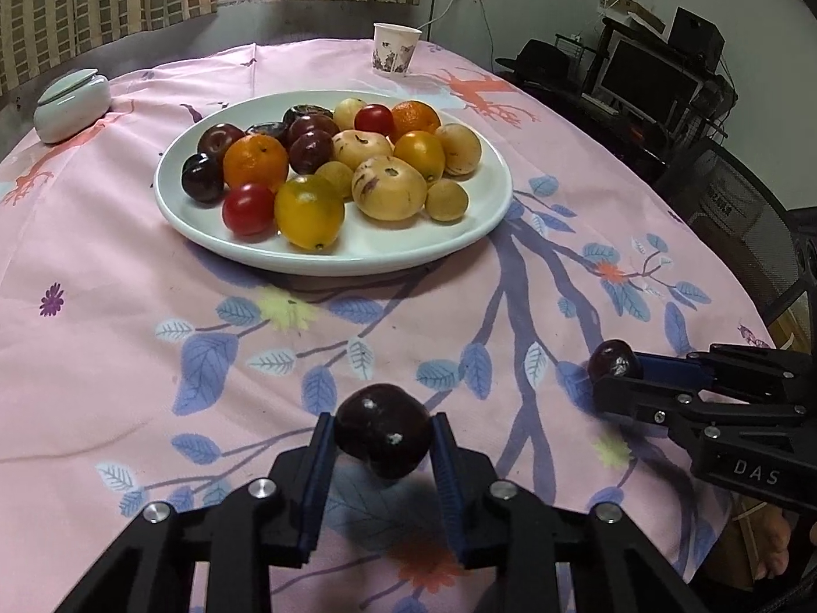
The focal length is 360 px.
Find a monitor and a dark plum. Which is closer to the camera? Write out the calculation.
Monitor: at (638, 77), depth ≈ 86.7 cm
Dark plum: at (382, 427), depth ≈ 10.9 cm
Comparison: 10.9 < 86.7
Closer: dark plum
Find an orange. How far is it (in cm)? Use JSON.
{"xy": [256, 159], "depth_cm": 19.2}
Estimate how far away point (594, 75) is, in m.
1.054
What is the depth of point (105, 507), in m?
0.106
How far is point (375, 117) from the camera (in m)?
0.235
